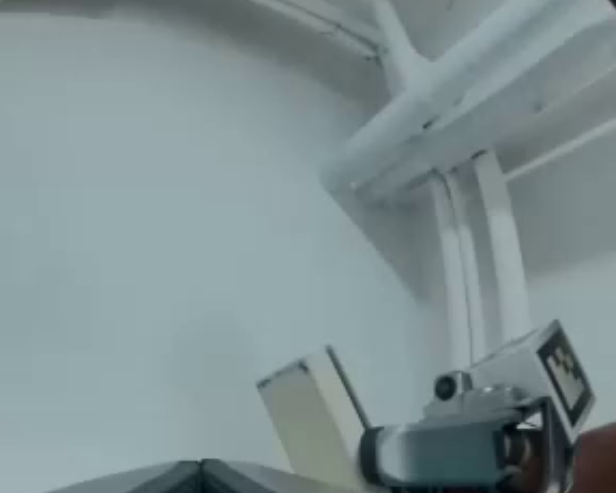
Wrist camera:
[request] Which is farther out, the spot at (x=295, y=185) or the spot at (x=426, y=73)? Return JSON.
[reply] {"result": "spot at (x=295, y=185)"}
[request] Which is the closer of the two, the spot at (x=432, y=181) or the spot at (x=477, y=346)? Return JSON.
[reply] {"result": "spot at (x=477, y=346)"}
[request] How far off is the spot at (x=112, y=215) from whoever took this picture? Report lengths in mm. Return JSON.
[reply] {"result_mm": 890}
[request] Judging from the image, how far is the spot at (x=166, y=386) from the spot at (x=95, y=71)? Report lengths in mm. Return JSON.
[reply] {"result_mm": 1215}
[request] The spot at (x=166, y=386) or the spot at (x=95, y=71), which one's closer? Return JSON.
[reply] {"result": "spot at (x=166, y=386)"}
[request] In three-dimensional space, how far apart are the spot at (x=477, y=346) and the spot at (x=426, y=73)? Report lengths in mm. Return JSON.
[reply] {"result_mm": 888}
